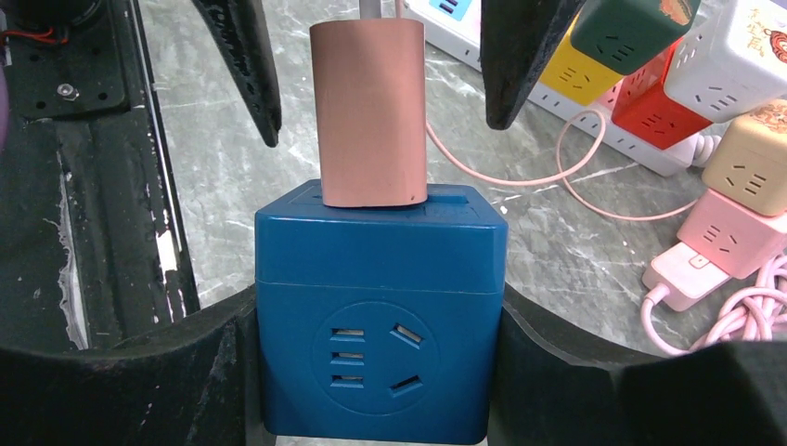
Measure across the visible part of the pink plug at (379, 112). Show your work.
True span ~ 2.5 cm
Edge pixels: (317, 114), (424, 111)
Span in pixels = sqrt((424 - 317)**2 + (114 - 111)**2) = 107 px
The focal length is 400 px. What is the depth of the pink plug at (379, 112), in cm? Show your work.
Depth = focal length * true span / span in pixels = 400 * 2.5 / 107 = 9.3 cm
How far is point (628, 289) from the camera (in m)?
0.360
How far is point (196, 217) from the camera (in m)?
0.303
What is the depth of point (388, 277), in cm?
9.1
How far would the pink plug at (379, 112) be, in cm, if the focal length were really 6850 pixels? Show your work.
Depth = focal length * true span / span in pixels = 6850 * 2.5 / 107 = 160.0 cm
